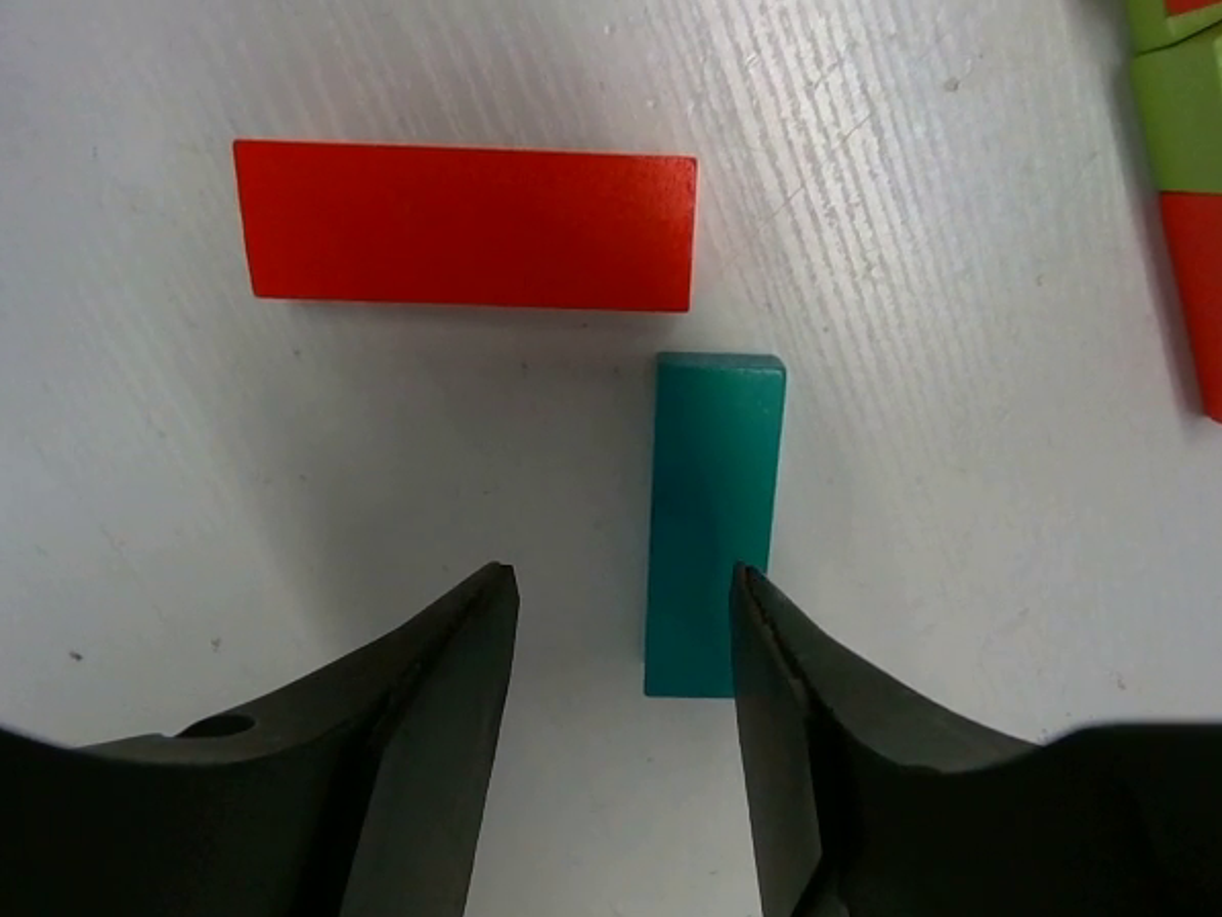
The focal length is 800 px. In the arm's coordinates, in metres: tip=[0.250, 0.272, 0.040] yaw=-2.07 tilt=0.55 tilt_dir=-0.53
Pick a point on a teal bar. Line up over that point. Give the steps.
Teal bar: pixel (711, 520)
Spot straight below the gripper: (625, 524)
Offset right in the image ≈ 0.019 m
Offset up in the image ≈ 0.006 m
Image right, in the arm's axes = (cos(yaw), sin(yaw)) = (cos(-2.07), sin(-2.07)) = (-0.479, -0.878)
Image up, in the arm's axes = (-sin(yaw), cos(yaw)) = (0.878, -0.479)
Move = offset right * image right + offset up * image up = 0.019 * (-0.479, -0.878) + 0.006 * (0.878, -0.479) = (-0.004, -0.020) m
New position = tip + move = (0.250, 0.272) + (-0.004, -0.020) = (0.246, 0.252) m
Distance to move = sqrt((-0.004)^2 + (-0.020)^2) = 0.02040 m
Lined up already (within 0.02 m)? 0.02040 >= 0.02, so no
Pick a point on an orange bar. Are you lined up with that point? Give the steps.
Orange bar: pixel (461, 226)
Spot straight below the gripper: (625, 524)
Offset right in the image ≈ -0.026 m
Offset up in the image ≈ 0.064 m
Image right, in the arm's axes = (cos(yaw), sin(yaw)) = (cos(-2.07), sin(-2.07)) = (-0.479, -0.878)
Image up, in the arm's axes = (-sin(yaw), cos(yaw)) = (0.878, -0.479)
Move = offset right * image right + offset up * image up = -0.026 * (-0.479, -0.878) + 0.064 * (0.878, -0.479) = (0.069, -0.008) m
New position = tip + move = (0.250, 0.272) + (0.069, -0.008) = (0.319, 0.264) m
Distance to move = sqrt(0.069^2 + (-0.008)^2) = 0.069 m
Lined up (within 0.02 m)? 0.069 >= 0.02, so no
